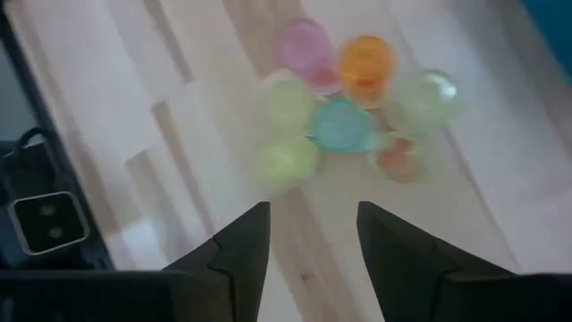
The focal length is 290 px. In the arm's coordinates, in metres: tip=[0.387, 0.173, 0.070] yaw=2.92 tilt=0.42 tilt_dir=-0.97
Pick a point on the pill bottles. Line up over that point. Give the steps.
Pill bottles: at (344, 108)
Spot straight below the gripper: (343, 183)
Gap right in the image ≈ 0.007 m
Gap up in the image ≈ 0.040 m
Image right, in the arm's axes = (cos(yaw), sin(yaw)) = (cos(2.92), sin(2.92)) = (-0.976, 0.220)
Image up, in the arm's axes = (-sin(yaw), cos(yaw)) = (-0.220, -0.976)
Move = gap right · image right + gap up · image up = 0.007 · (-0.976, 0.220) + 0.040 · (-0.220, -0.976) = (-0.016, -0.037) m
Target = tip + move = (0.387, 0.173) + (-0.016, -0.037) = (0.371, 0.136) m
Length of the move = √((-0.016)² + (-0.037)²) = 0.040 m
Lined up before moving (within 0.02 m)? 0.040 ≥ 0.02, so no
